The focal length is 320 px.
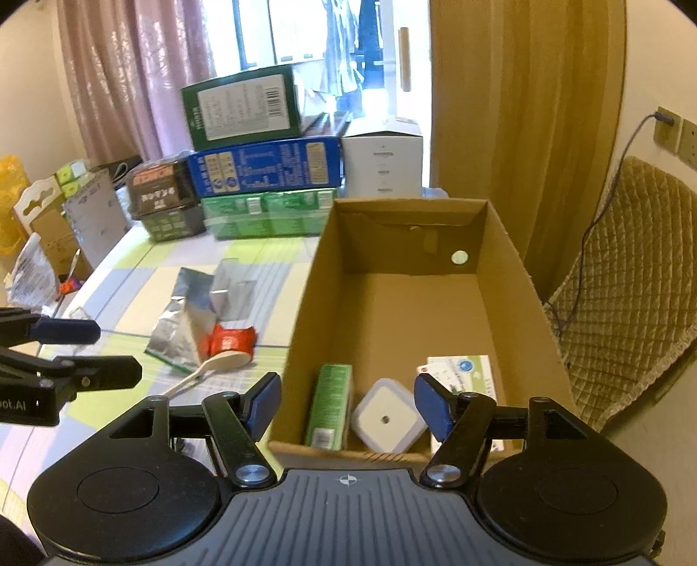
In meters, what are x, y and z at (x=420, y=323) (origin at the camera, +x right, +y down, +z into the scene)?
(0.092, 0.028, 0.411)

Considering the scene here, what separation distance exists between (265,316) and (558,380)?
366 mm

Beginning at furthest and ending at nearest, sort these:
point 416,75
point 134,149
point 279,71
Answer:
point 134,149
point 416,75
point 279,71

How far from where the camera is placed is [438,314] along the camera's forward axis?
42.0cm

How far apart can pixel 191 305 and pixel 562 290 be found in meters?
0.855

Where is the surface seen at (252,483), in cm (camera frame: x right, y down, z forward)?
(-1.8, 3.5, 5.3)

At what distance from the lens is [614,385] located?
19.75 inches

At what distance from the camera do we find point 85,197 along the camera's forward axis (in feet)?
3.134

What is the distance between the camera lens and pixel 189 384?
1.210 ft

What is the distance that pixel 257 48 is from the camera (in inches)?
46.81

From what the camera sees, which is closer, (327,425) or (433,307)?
(327,425)

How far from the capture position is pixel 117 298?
0.503 meters

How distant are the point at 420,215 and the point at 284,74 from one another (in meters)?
0.285

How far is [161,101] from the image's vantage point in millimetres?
1181

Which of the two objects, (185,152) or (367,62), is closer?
(185,152)

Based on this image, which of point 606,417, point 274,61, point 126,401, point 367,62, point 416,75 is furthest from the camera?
point 367,62

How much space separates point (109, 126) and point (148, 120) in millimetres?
368

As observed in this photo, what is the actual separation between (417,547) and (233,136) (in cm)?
55.2

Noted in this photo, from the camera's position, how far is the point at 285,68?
37.4 cm

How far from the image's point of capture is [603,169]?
1.913ft

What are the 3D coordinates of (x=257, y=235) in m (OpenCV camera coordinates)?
(-0.167, -0.123, 0.582)

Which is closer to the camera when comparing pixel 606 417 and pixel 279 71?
pixel 279 71

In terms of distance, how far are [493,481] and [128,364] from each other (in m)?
0.170
